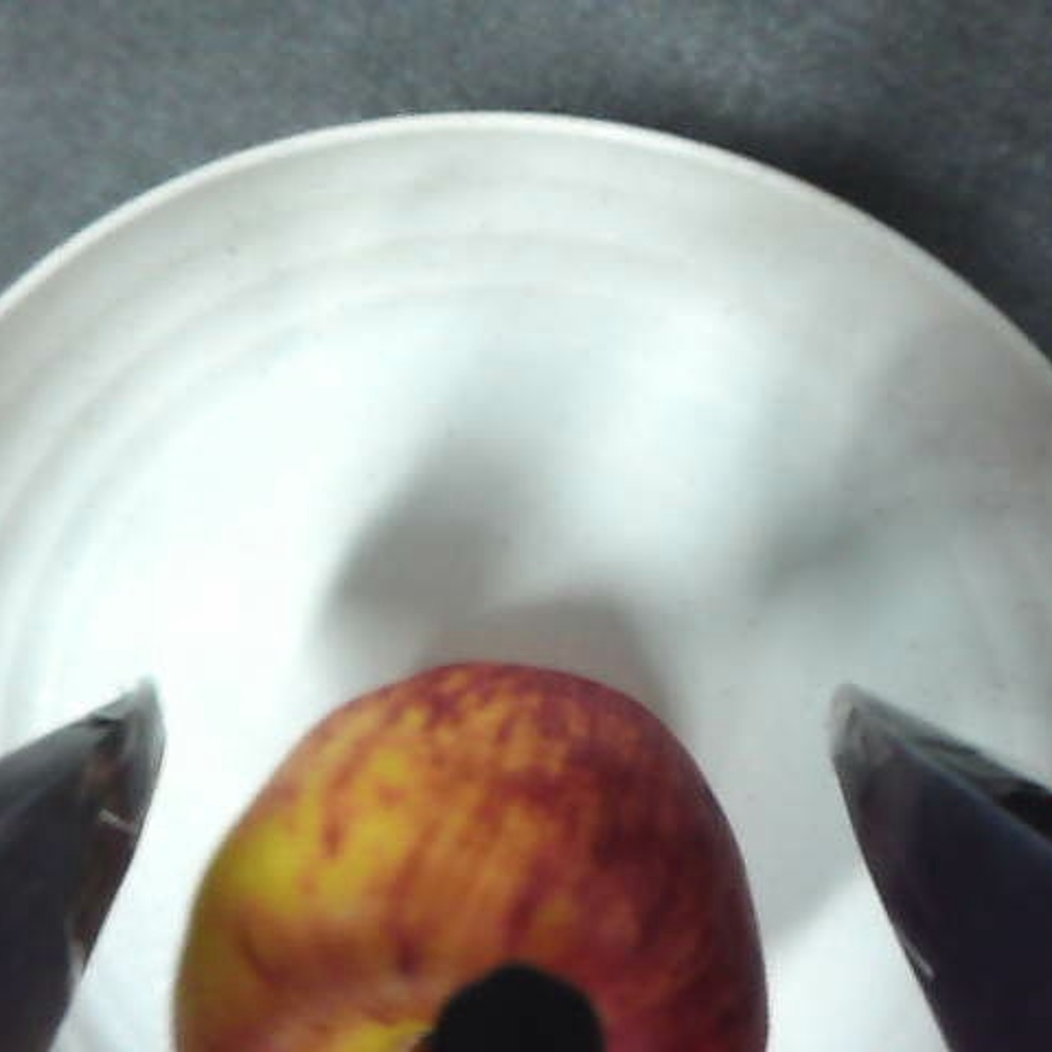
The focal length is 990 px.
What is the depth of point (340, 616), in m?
0.167
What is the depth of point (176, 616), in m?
0.166
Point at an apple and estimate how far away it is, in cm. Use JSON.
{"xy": [481, 866], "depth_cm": 9.7}
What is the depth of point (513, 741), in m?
0.109
